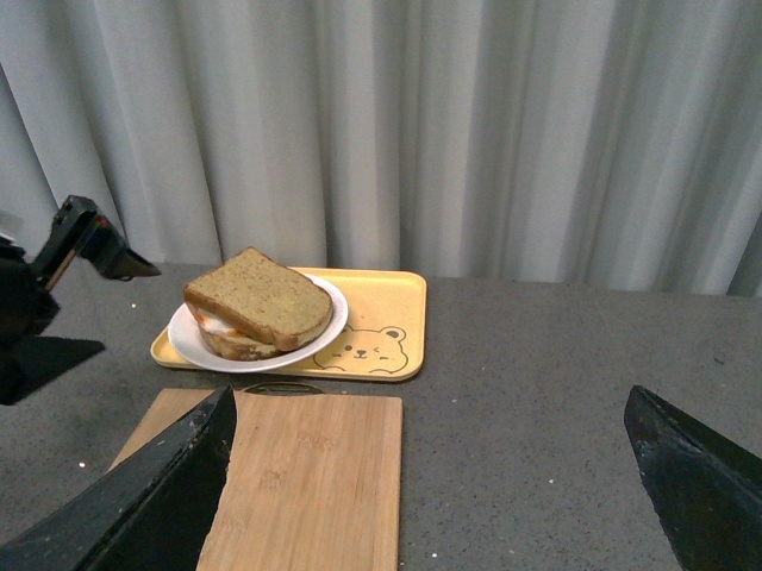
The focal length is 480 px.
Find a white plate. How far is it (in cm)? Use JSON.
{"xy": [183, 333], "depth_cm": 53.9}
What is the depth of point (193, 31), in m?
0.582
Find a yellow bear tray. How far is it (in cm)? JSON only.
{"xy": [379, 345], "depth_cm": 55.8}
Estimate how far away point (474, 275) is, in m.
0.728
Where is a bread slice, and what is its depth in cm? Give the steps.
Pixel: (274, 303)
Edges: (211, 271), (323, 331)
Apparent span = sqrt((323 - 211)**2 + (331 - 271)**2) = 127 px
Actual span ~ 14.2 cm
Depth = focal length * actual span / apparent span = 480 * 14.2 / 127 = 53.7 cm
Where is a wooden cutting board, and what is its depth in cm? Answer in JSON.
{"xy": [311, 494], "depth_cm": 37.0}
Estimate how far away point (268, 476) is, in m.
0.385
